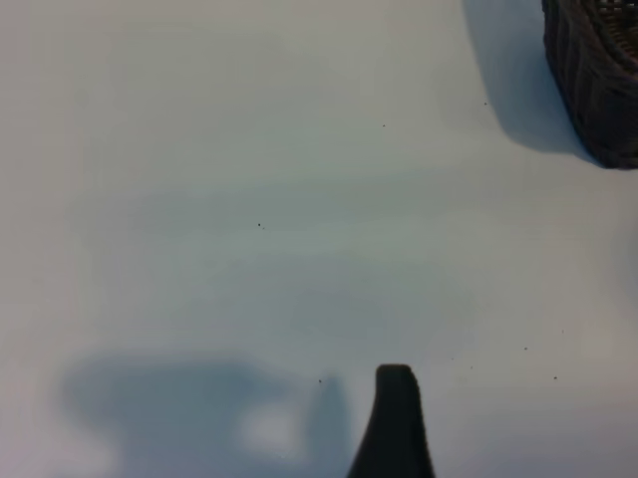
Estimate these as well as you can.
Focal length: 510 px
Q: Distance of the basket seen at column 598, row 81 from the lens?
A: ~29.6 cm.
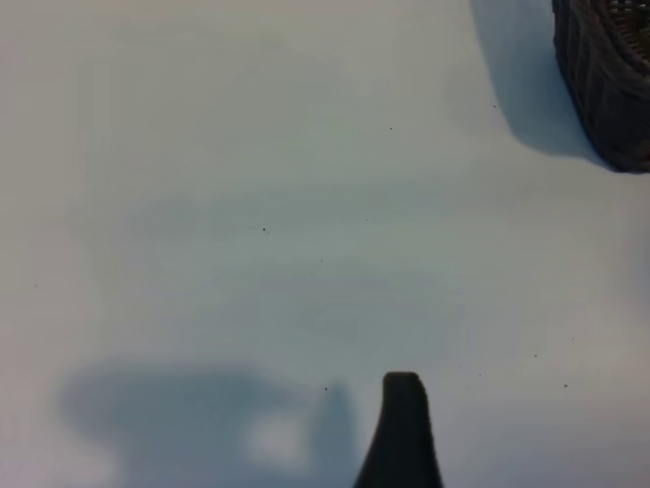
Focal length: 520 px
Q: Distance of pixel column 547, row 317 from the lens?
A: ~29.2 cm.
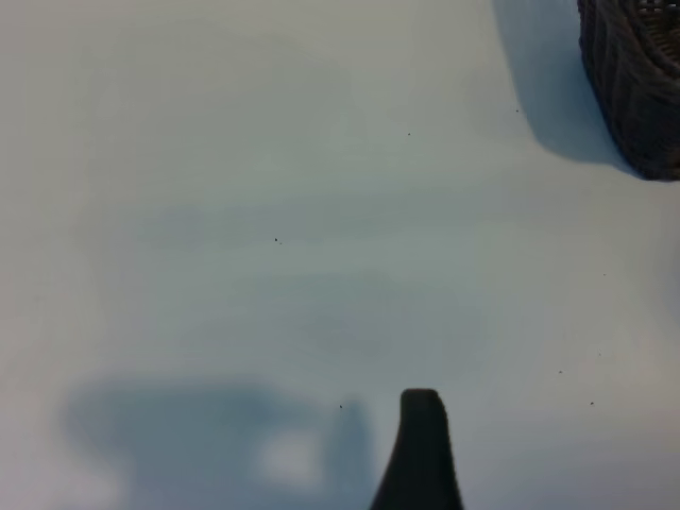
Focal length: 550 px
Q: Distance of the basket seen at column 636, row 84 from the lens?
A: ~29.7 cm.
